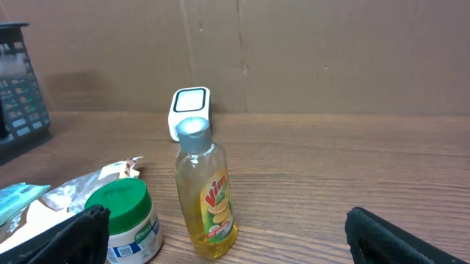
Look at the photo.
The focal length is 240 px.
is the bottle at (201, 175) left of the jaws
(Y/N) Y
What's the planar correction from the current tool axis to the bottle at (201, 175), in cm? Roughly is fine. 3 left and 6 down
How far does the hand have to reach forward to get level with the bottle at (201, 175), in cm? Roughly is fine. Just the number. 11
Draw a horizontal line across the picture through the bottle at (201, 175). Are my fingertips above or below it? below
